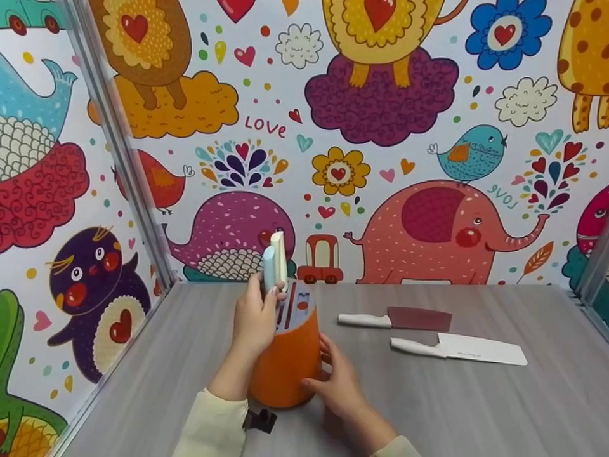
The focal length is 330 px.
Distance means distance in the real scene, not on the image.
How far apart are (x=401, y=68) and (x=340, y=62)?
0.13 meters

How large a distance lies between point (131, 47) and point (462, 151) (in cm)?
76.3

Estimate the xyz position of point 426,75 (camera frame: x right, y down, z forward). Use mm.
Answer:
(256, -319, 674)

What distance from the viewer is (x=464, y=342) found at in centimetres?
74.8

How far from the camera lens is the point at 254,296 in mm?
525

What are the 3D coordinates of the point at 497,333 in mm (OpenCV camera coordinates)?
(459, 248, 768)

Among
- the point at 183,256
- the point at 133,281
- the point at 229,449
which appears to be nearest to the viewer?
the point at 229,449

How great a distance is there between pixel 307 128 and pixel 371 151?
16.0 cm

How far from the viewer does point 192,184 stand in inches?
34.66

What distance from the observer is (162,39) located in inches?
27.79

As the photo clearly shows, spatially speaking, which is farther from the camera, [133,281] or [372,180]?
[133,281]

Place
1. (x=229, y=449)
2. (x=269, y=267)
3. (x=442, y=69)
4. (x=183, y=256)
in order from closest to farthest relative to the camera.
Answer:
(x=229, y=449) → (x=269, y=267) → (x=442, y=69) → (x=183, y=256)

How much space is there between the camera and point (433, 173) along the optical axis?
77.8cm

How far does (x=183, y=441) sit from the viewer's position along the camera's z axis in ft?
1.48

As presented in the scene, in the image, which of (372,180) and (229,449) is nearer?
(229,449)

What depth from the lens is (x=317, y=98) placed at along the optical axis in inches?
28.59

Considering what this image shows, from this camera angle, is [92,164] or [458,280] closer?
[92,164]

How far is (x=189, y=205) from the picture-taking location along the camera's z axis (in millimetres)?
914

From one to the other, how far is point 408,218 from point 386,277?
0.648 feet

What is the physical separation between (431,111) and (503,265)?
482mm

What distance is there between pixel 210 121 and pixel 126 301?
510 mm

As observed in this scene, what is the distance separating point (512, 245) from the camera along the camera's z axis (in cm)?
84.8

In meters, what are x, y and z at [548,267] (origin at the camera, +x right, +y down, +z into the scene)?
(0.667, 0.107, 0.874)
